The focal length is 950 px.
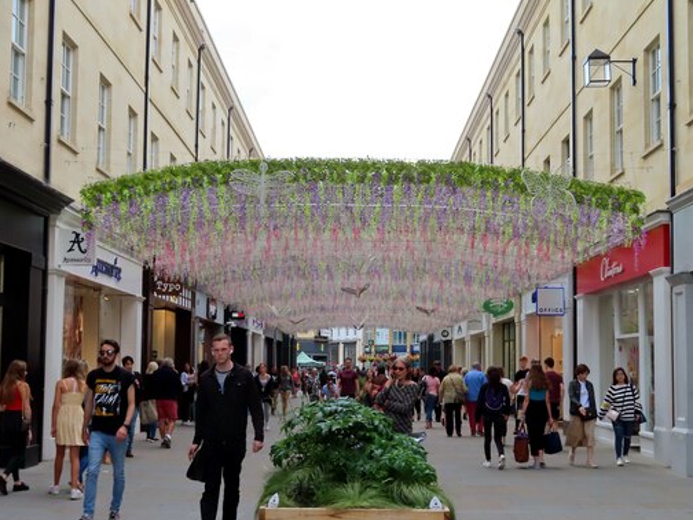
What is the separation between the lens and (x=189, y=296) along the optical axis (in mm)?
27101

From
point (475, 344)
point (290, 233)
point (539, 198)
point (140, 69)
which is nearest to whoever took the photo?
point (539, 198)

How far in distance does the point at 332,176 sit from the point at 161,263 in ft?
21.9

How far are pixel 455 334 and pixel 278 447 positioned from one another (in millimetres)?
36665

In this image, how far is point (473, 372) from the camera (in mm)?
21666

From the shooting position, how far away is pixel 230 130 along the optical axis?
35.8 metres

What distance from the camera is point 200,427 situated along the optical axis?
8044 mm

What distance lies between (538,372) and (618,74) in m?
6.38

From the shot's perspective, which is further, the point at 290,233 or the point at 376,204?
the point at 290,233

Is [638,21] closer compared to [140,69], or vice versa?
[638,21]

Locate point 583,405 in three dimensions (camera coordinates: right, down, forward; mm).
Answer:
(3735, 2285, 14930)

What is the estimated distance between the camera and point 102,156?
58.9 ft

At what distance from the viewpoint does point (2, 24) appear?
1292 centimetres

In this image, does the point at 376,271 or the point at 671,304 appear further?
the point at 376,271

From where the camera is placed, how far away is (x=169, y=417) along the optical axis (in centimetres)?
1802

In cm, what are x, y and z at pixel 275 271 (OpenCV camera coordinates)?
(-166, 28, 2226)

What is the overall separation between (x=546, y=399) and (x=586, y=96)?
26.6 ft

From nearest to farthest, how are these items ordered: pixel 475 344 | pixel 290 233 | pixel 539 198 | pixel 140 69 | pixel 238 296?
pixel 539 198, pixel 290 233, pixel 140 69, pixel 238 296, pixel 475 344

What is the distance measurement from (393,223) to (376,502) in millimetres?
8046

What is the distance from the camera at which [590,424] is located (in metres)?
15.0

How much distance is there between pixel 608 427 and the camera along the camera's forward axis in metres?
18.9

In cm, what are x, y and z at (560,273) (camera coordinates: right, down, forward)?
(448, 27, 1991)

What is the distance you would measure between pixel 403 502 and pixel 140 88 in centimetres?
1534
